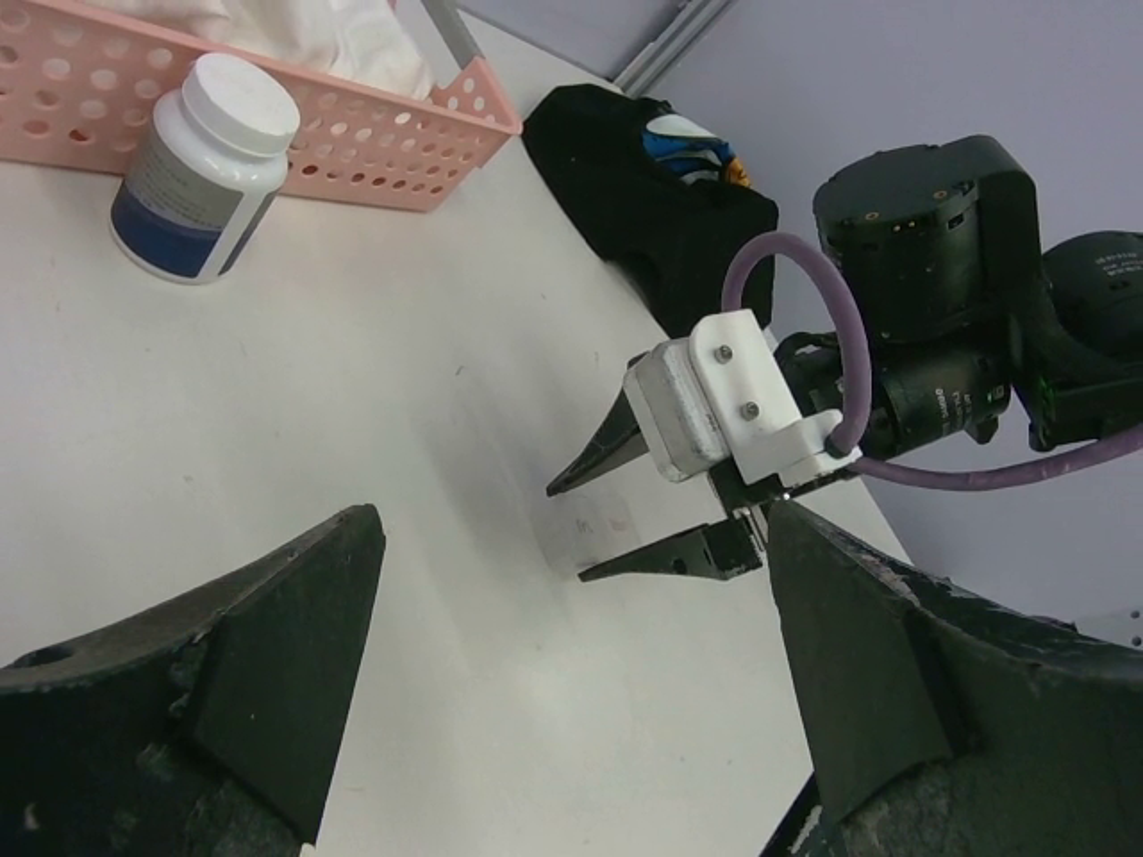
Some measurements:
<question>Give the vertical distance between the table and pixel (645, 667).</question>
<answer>0.0 centimeters</answer>
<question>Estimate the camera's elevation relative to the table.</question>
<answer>25.4 centimeters</answer>
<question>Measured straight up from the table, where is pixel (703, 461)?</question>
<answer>15.3 centimeters</answer>
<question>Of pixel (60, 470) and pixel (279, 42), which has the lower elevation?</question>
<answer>pixel (60, 470)</answer>
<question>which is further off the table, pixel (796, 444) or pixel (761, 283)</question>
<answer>pixel (796, 444)</answer>
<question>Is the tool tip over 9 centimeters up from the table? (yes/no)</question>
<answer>yes</answer>
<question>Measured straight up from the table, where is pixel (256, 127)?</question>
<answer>8.5 centimeters</answer>
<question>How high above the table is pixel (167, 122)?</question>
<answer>6.4 centimeters</answer>
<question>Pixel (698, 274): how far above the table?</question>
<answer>4.7 centimeters</answer>
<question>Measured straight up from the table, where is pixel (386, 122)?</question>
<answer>6.5 centimeters</answer>
